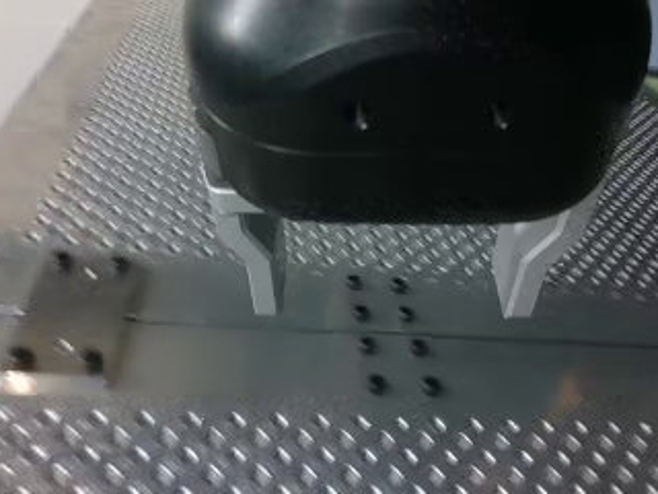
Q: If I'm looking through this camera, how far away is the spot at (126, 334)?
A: It's 32.4 centimetres away.
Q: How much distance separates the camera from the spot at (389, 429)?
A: Roughly 30.1 centimetres.
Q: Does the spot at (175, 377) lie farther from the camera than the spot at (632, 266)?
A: Nope.
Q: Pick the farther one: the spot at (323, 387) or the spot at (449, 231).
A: The spot at (449, 231), it's more distant.
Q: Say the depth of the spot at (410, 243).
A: I'd estimate 45.4 centimetres.
